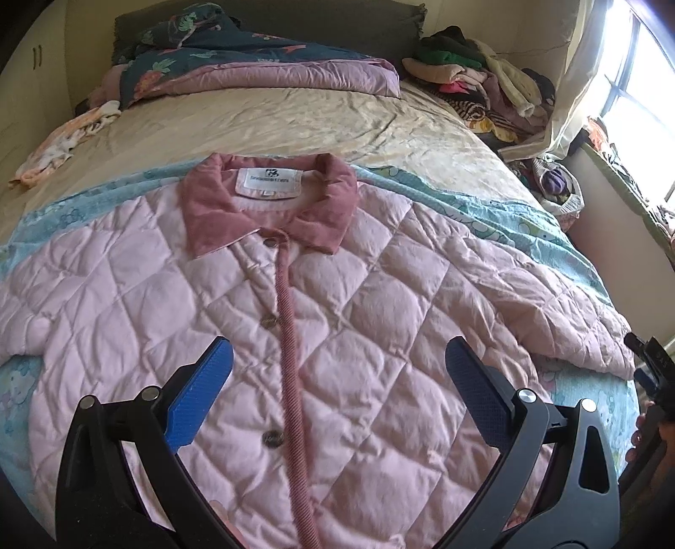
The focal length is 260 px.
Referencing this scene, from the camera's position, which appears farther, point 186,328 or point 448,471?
point 186,328

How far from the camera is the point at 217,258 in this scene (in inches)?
9.66

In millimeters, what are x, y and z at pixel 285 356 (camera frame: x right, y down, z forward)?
(-41, 70, 196)

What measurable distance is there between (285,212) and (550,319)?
34.8 centimetres

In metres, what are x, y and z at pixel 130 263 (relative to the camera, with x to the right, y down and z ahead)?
(-0.224, -0.006, 0.216)

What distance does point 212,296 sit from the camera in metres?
0.22

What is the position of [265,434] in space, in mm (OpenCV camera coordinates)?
(-50, 117, 153)

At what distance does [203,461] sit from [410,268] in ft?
0.86

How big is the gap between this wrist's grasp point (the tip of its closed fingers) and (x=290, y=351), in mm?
85

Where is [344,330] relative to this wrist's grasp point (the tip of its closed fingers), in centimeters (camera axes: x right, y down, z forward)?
(0.7, 1.9, 9.0)

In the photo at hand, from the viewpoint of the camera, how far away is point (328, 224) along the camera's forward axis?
292 millimetres

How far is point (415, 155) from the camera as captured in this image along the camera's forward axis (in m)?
0.54

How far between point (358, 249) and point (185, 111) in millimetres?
728

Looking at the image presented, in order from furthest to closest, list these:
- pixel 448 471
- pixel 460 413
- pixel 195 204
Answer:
pixel 195 204, pixel 460 413, pixel 448 471

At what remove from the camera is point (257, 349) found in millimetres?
197

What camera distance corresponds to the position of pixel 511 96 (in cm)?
97.7

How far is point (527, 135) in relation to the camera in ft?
3.81

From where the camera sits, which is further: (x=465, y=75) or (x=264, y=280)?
(x=465, y=75)

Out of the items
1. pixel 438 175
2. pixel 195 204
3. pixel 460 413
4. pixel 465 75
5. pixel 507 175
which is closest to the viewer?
pixel 460 413

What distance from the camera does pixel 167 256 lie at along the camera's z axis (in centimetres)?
23.4

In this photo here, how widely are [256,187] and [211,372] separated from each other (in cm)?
28.8

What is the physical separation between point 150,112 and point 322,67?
2.164 feet

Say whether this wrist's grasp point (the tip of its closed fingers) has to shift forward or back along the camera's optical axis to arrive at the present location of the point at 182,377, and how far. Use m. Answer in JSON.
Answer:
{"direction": "back", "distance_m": 0.057}

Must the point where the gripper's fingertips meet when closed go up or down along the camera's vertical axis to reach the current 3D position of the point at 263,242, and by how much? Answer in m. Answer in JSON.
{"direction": "up", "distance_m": 0.063}

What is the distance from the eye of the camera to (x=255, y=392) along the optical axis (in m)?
0.17

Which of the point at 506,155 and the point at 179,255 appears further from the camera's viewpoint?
the point at 506,155

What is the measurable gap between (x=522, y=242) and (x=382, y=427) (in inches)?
15.36
